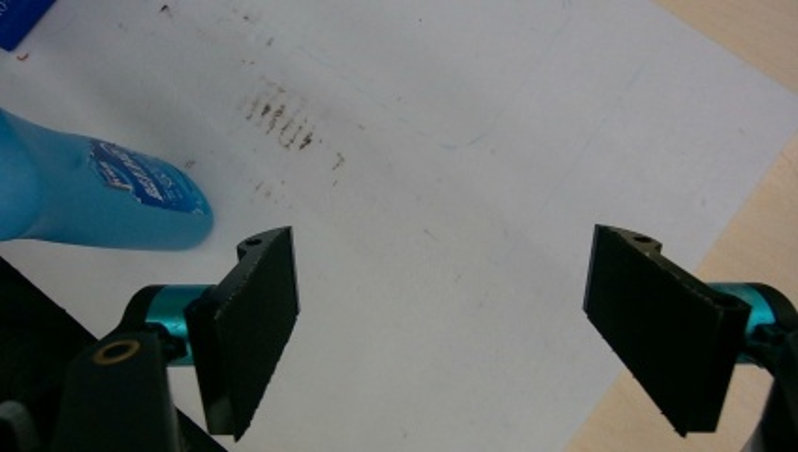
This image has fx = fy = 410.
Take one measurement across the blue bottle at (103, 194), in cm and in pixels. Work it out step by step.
Physical size ≈ 6.6 cm
Endpoints: (101, 246), (107, 143)
Size in the image = sqrt((107 - 101)^2 + (246 - 143)^2) = 103 px
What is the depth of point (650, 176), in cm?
32.9
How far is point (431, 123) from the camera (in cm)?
34.2
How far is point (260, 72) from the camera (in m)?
0.354
